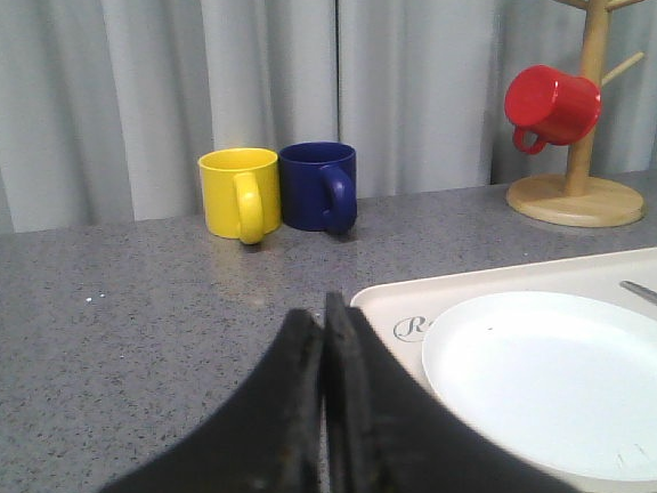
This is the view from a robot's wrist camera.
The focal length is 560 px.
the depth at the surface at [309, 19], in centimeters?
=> 62 centimeters
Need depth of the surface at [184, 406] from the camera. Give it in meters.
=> 0.38 meters
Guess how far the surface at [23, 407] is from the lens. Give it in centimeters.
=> 38 centimeters
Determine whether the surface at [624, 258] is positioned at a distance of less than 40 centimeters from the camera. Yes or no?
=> no
